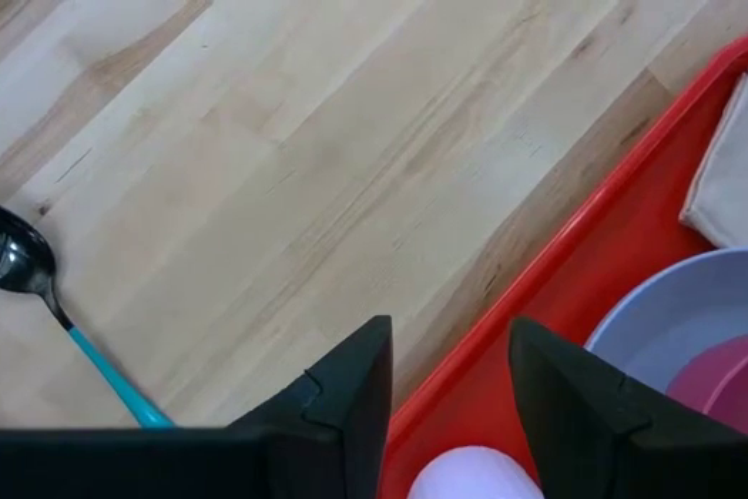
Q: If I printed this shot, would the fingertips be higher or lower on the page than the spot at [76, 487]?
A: higher
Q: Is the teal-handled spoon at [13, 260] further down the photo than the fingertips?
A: no
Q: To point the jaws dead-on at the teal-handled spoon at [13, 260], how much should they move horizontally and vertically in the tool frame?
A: left 23.4 centimetres, down 3.1 centimetres
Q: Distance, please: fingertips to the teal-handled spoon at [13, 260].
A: 27.5 centimetres
